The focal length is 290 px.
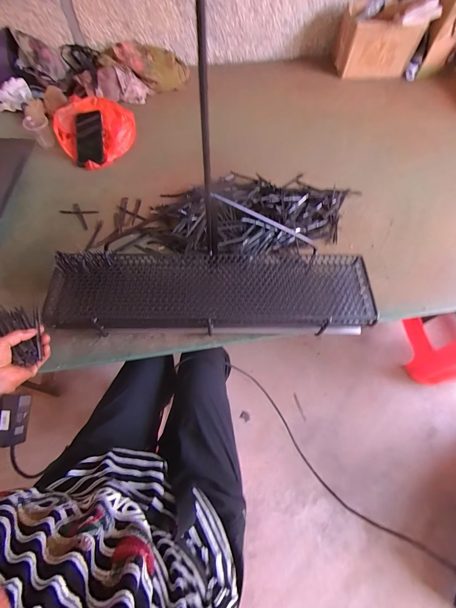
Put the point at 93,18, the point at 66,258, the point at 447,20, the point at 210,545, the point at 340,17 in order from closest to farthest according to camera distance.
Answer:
1. the point at 210,545
2. the point at 66,258
3. the point at 93,18
4. the point at 447,20
5. the point at 340,17

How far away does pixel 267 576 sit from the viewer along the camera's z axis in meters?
0.84

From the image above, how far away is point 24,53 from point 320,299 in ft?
3.50

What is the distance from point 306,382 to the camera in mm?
1132

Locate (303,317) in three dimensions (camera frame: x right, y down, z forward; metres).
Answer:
(0.138, 0.024, 0.522)

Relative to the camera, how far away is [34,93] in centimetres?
83.3

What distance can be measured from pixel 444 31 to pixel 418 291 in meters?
0.93

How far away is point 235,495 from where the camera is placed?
47.6 centimetres

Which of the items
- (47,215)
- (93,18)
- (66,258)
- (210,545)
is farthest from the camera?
(93,18)

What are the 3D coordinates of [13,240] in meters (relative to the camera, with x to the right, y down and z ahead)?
(-0.509, -0.151, 0.678)

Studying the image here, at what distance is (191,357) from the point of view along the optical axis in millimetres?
606

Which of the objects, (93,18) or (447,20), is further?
(447,20)

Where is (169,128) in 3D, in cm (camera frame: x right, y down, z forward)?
(-19.0, -57.4, 93.7)

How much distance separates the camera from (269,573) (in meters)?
0.85

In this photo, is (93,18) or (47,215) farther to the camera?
(93,18)

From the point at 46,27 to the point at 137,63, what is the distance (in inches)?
10.28

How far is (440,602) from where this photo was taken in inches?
31.55

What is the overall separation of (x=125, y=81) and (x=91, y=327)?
741 millimetres

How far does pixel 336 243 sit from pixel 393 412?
0.76 metres

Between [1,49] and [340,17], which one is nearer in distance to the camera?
[1,49]

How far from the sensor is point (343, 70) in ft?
3.29

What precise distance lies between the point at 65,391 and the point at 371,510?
112.8 centimetres

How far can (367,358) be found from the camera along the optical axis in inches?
45.19
